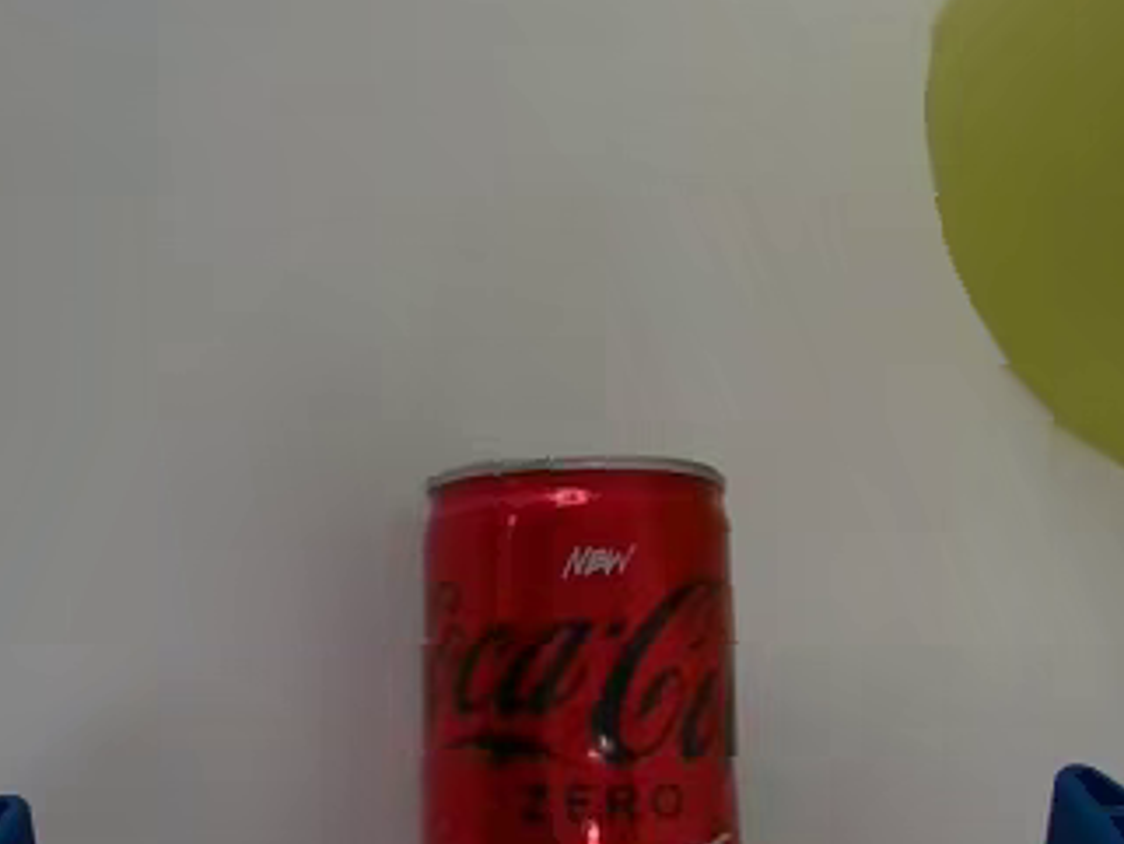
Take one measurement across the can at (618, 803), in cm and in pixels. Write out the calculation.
Actual size ≈ 4.8 cm
Edge pixels: (425, 803), (733, 803)
Apparent size = 733 - 425 = 308 px
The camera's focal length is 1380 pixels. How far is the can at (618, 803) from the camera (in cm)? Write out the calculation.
Distance from the camera = focal length * actual size / apparent size = 1380 * 4.8 / 308 = 21.5 cm
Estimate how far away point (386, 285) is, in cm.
26.2
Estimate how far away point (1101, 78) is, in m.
0.28
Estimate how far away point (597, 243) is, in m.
0.28
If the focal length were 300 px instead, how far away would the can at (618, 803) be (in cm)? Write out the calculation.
Distance from the camera = focal length * actual size / apparent size = 300 * 4.8 / 308 = 4.7 cm
